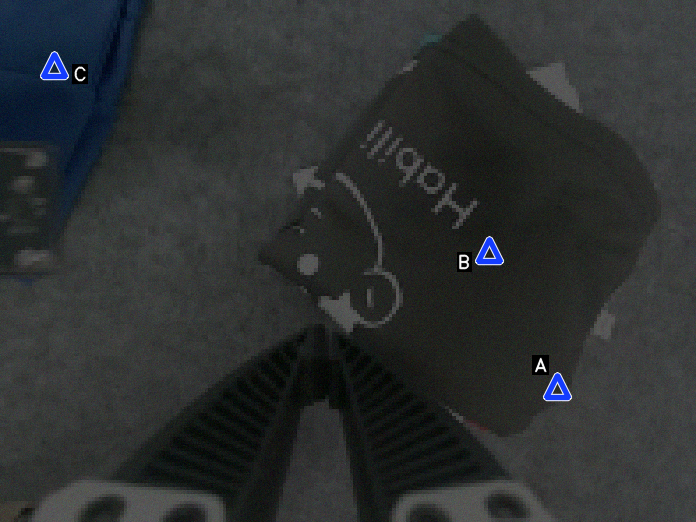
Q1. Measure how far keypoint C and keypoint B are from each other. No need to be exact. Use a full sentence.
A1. The straight-line distance between keypoint C and keypoint B is 9 inches.

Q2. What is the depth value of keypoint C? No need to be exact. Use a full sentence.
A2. Judging by eye, keypoint C is 10 inches from the camera.

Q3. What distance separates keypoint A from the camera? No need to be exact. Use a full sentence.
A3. The z-distance from the camera to keypoint A is 9 inches.

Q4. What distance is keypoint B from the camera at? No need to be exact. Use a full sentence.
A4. Keypoint B has a depth from the camera of 10 inches.

